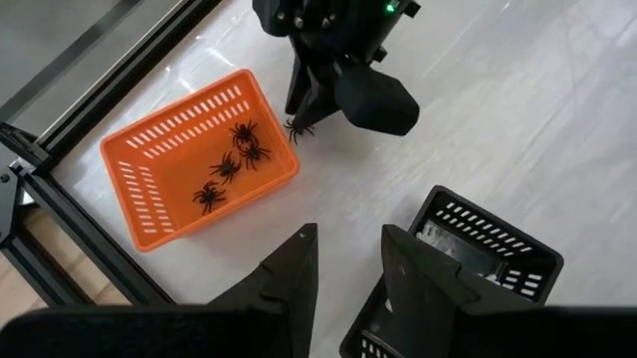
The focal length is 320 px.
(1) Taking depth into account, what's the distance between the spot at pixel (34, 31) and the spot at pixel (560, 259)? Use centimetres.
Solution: Around 213.9cm.
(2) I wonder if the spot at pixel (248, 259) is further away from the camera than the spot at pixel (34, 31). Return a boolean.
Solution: False
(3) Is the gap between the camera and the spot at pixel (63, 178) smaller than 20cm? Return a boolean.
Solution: False
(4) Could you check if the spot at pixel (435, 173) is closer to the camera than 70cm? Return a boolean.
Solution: True
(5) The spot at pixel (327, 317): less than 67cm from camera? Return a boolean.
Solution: True
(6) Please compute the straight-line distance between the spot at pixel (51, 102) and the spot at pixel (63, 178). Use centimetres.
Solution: Around 147.0cm.
